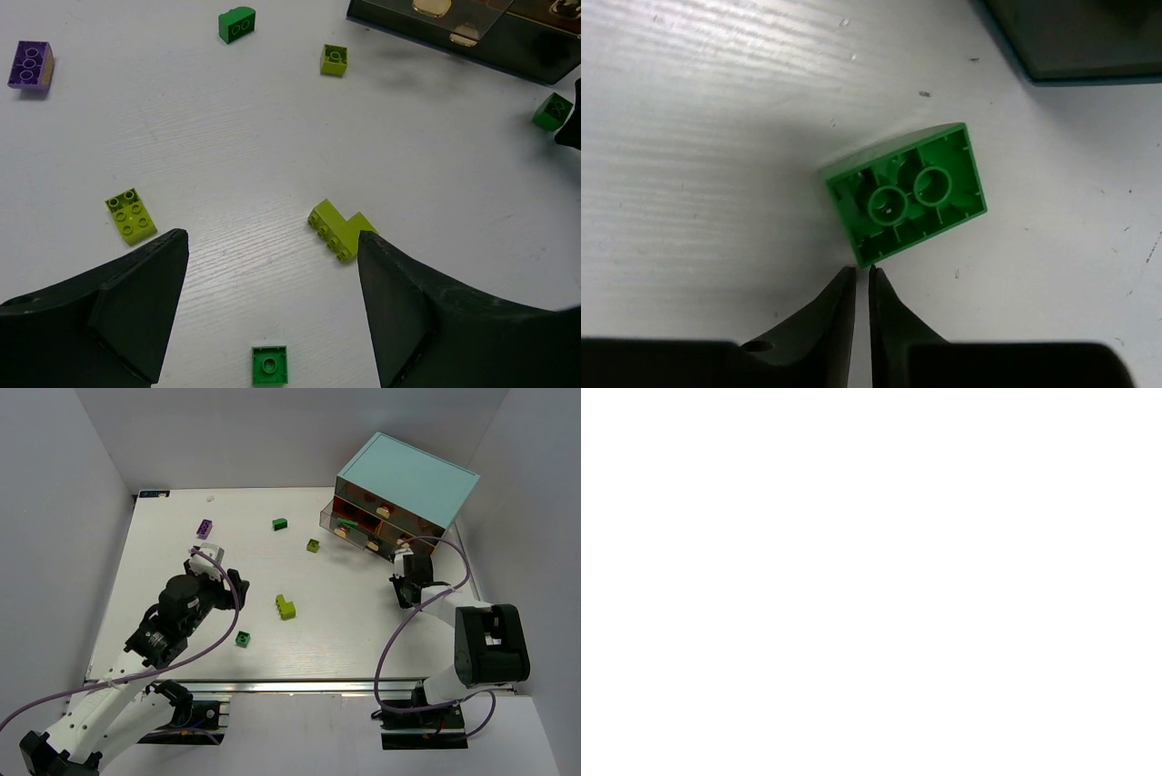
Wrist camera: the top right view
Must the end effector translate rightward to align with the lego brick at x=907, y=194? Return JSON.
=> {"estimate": true}
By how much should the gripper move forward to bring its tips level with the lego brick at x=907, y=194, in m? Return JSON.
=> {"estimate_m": 0.007}
